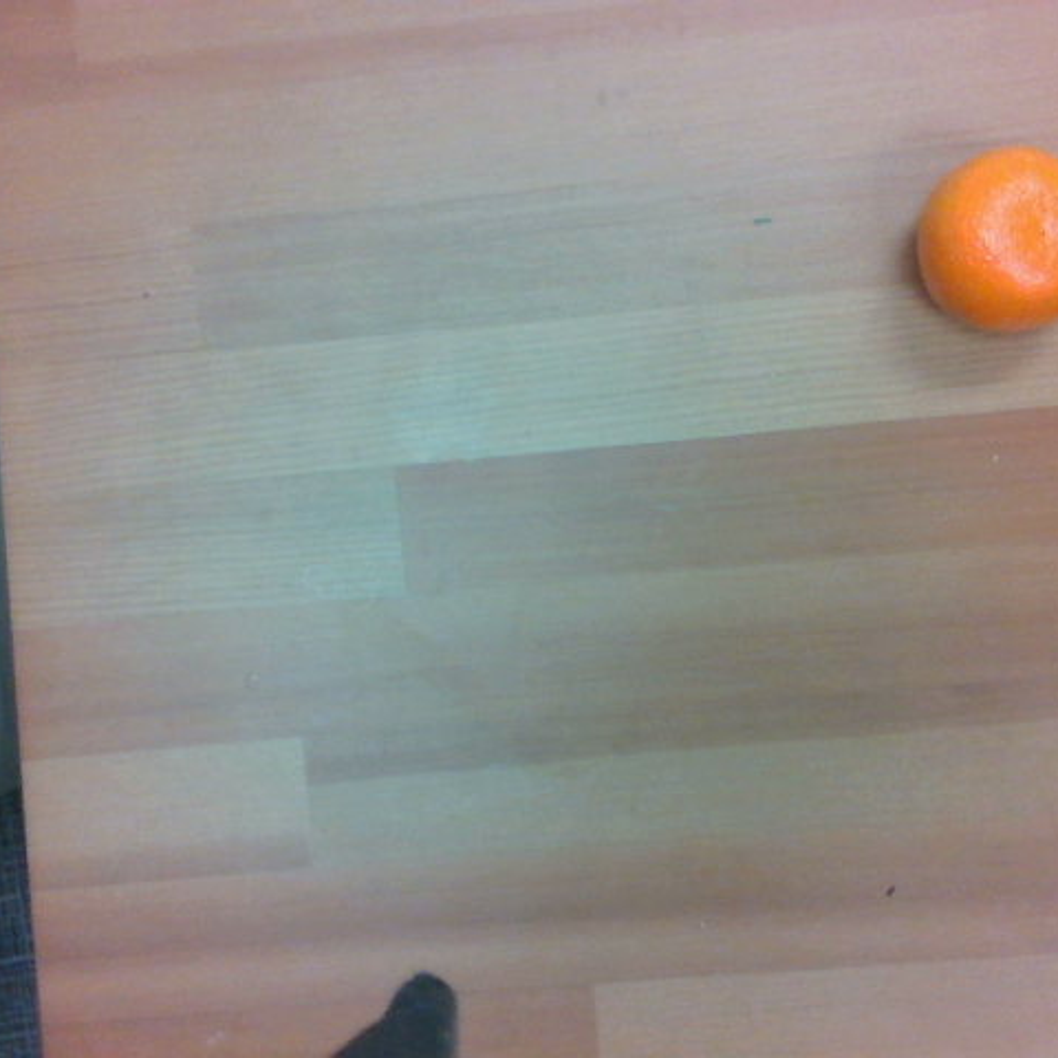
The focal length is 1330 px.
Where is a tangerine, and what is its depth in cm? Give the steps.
Location: (1012, 239)
Edge pixels: (970, 322), (1052, 156)
Size in the image = sqrt((1052 - 970)^2 + (322 - 156)^2) = 185 px
Real size: about 5.2 cm
Distance = focal length * real size / size in the image = 1330 * 5.2 / 185 = 37.4 cm
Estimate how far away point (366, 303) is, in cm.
43.7
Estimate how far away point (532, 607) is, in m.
0.430
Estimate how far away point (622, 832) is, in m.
0.426
